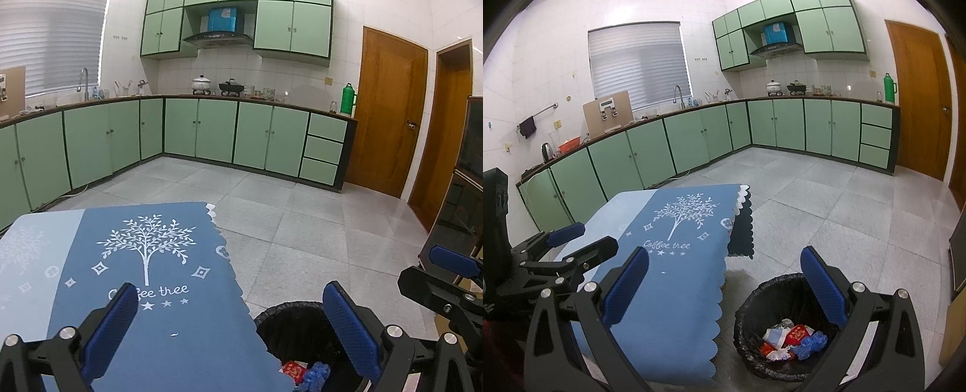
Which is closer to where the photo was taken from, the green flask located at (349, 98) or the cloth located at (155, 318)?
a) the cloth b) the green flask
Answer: a
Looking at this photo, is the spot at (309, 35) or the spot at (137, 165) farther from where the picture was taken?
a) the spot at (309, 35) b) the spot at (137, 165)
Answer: b
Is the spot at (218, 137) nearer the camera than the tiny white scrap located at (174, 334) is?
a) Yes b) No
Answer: b
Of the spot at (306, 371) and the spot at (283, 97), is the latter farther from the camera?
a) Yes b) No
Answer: a
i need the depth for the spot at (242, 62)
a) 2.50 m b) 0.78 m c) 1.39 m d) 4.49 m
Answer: a
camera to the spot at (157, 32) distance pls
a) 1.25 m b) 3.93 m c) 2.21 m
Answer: c
